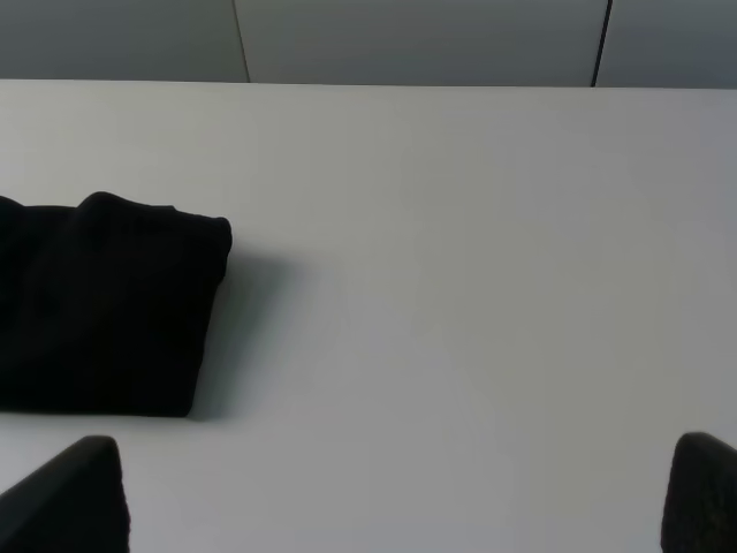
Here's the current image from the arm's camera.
Q1. I'm aiming for the shirt near <104, 304>: left or right from here?
Options: right | left
A1. left

Q2. How far into the scene is the shirt near <104, 304>, counting from the camera?
Options: 61.7 cm | 43.5 cm
A2. 43.5 cm

